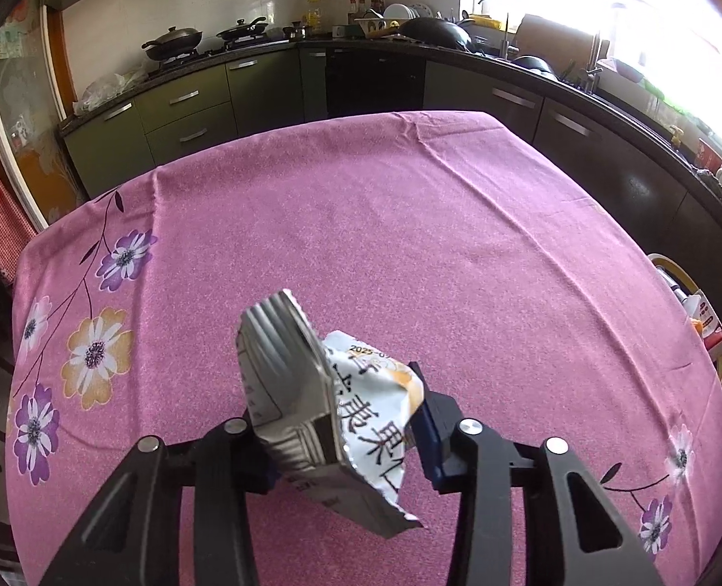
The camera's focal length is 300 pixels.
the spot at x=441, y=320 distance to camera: 14.8 cm
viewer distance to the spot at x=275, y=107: 130.7 cm
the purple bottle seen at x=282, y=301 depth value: no purple bottle visible
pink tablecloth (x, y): x=403, y=233
